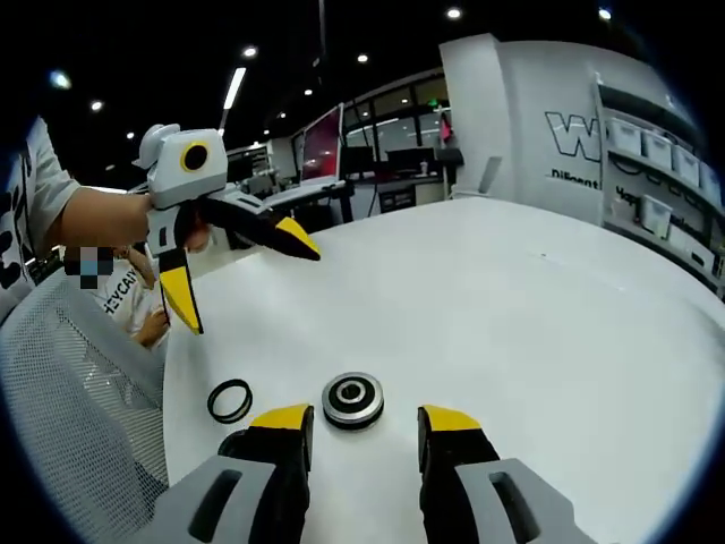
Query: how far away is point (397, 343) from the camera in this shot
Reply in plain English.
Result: 21.1 centimeters.
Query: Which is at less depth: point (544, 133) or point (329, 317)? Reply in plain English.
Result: point (329, 317)
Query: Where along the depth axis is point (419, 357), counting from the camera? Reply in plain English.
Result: 19.4 centimeters from the camera.
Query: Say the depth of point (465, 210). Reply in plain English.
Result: About 69.3 centimeters from the camera.
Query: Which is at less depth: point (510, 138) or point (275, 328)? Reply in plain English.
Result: Point (275, 328).
